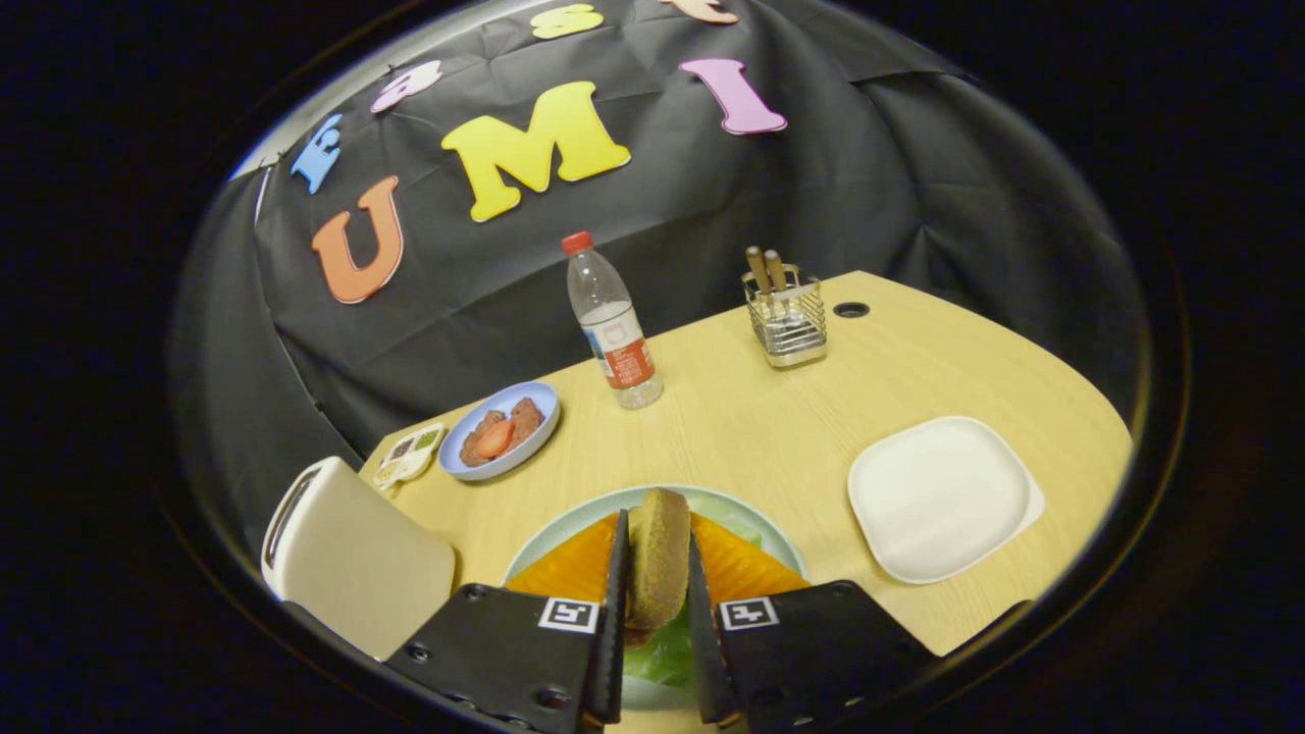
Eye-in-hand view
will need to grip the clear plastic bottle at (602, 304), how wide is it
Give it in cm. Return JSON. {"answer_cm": 6.1}
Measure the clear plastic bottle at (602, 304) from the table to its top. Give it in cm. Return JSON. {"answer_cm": 19.9}
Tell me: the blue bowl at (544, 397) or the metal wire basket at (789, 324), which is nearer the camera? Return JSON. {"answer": "metal wire basket"}
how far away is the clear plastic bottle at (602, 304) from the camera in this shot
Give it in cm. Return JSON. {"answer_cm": 32.6}
